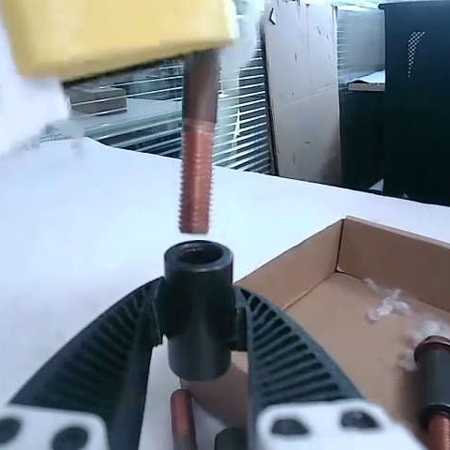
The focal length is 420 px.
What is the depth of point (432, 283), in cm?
24.1
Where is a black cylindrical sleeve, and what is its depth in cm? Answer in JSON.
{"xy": [197, 272], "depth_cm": 10.6}
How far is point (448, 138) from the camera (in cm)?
53.6
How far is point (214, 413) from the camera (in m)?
0.189
